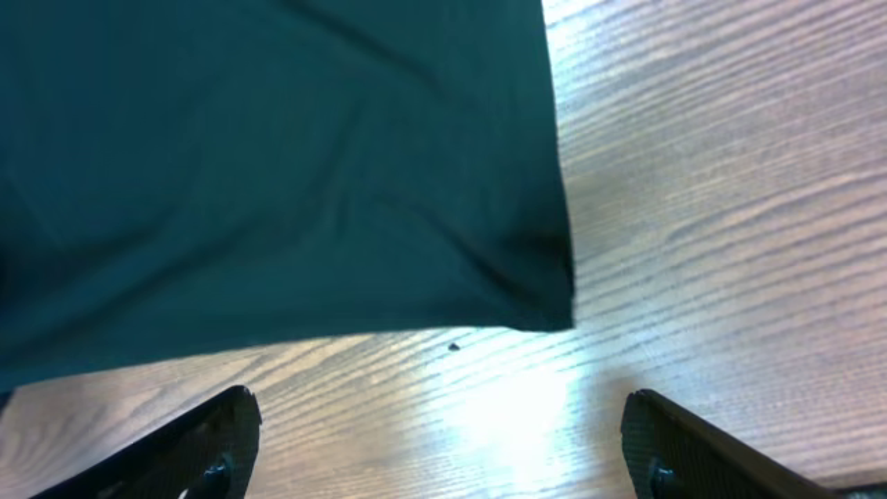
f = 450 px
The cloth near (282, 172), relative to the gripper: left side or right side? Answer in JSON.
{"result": "left"}
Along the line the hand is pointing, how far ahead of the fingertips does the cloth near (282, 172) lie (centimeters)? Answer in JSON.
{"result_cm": 22.1}
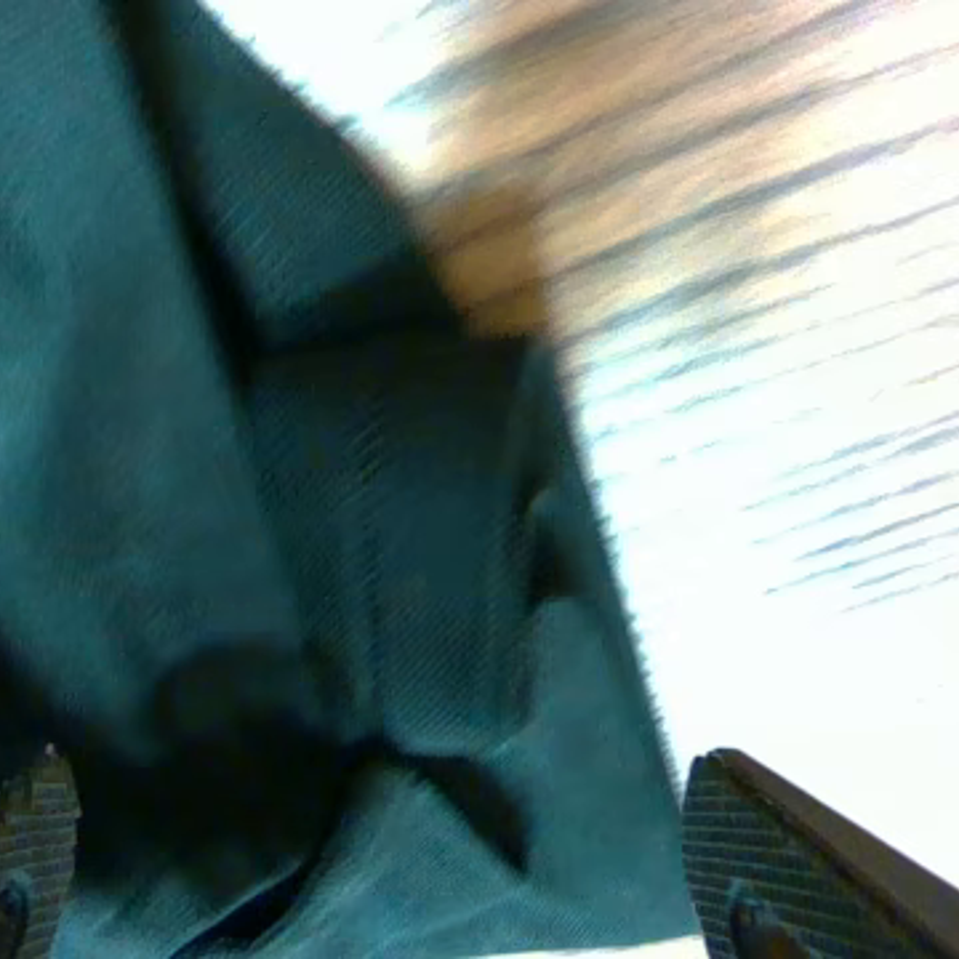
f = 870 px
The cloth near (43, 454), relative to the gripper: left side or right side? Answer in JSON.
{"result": "left"}
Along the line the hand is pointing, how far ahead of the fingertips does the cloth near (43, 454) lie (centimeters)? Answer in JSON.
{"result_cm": 4.2}
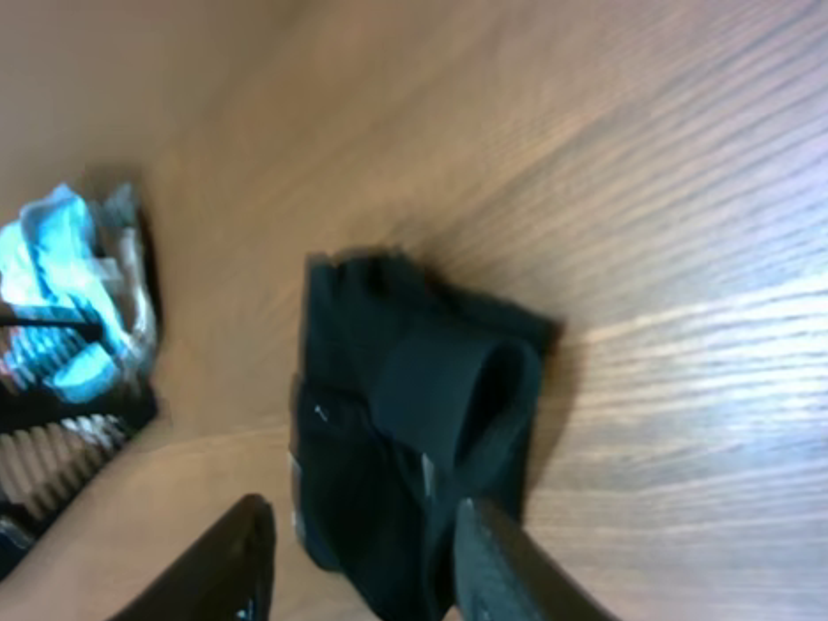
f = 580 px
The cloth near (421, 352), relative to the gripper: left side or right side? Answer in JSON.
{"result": "right"}
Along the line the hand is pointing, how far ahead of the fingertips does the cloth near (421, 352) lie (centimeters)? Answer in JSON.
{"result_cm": 21.7}
